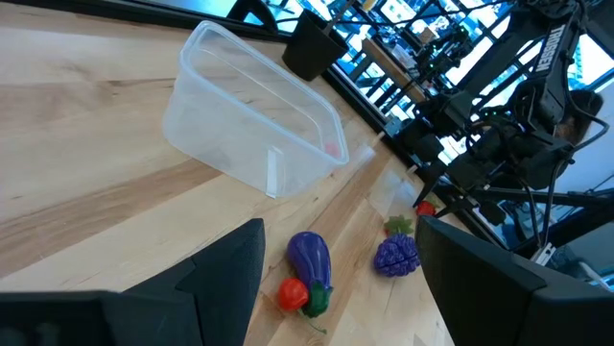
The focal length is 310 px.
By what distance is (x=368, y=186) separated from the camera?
0.515 m

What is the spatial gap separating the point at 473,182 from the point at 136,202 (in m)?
0.453

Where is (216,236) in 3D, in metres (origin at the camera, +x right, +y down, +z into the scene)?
(-0.077, 0.049, 0.253)

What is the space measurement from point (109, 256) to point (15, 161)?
83 millimetres

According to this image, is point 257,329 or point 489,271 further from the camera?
point 257,329

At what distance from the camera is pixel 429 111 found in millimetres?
684

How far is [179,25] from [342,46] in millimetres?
351

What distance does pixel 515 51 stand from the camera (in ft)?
1.909

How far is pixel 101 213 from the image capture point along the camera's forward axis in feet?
0.672

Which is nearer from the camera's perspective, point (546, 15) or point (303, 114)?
point (303, 114)

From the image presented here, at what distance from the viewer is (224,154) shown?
28.4 centimetres

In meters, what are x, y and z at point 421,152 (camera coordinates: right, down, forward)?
(0.204, -0.044, 0.566)

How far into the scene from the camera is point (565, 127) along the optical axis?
481 mm

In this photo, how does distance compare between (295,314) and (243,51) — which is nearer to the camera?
(295,314)

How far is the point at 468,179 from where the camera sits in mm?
479

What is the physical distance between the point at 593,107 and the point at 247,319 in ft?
2.053

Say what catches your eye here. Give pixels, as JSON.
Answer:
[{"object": "clear tub", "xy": [251, 121]}]

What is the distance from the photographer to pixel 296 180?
307 mm
